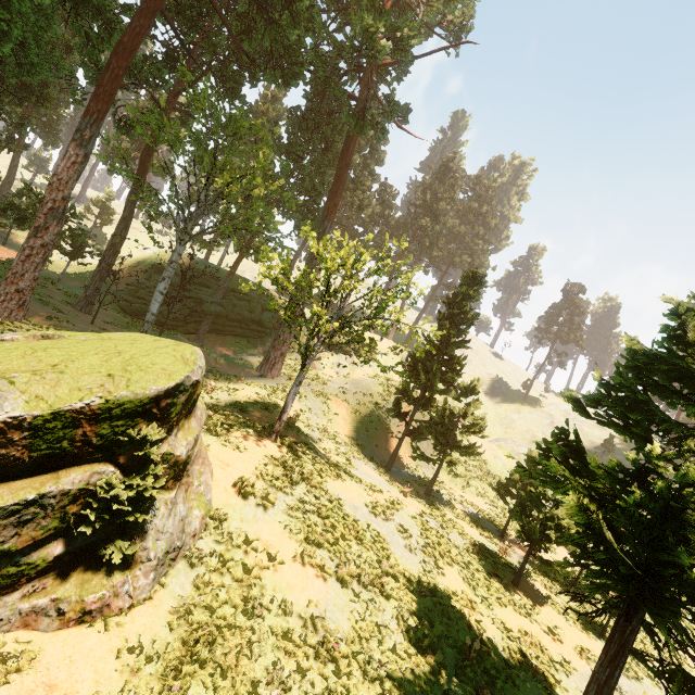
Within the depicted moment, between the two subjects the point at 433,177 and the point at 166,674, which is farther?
the point at 433,177

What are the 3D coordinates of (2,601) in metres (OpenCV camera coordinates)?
(-5.79, 4.26, 5.84)

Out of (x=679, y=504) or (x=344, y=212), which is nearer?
(x=679, y=504)

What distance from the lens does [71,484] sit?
604 cm

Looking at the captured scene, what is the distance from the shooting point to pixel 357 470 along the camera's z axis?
68.0 feet

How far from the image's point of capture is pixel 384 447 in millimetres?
29516

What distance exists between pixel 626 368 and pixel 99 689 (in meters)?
12.9

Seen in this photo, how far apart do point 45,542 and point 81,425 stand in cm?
222

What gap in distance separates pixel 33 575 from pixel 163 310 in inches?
1235

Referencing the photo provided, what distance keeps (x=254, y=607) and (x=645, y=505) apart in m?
8.53

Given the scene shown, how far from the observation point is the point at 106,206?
5569cm

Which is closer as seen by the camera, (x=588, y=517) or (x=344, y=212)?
(x=588, y=517)

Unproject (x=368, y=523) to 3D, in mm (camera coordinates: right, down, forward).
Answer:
(837, 6974, 13734)

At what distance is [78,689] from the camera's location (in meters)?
5.65

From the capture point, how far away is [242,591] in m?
8.62

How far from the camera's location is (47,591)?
6270 millimetres

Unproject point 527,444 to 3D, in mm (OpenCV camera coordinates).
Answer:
(22675, 12263, 43844)

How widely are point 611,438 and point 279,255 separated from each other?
48.4 meters

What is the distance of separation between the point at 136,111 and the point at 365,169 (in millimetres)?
33270

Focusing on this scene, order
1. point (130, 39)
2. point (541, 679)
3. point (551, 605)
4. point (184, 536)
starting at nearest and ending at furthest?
1. point (184, 536)
2. point (541, 679)
3. point (551, 605)
4. point (130, 39)

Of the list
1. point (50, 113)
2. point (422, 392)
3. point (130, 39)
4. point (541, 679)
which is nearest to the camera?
point (541, 679)

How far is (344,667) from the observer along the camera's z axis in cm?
811

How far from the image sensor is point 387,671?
27.8 ft
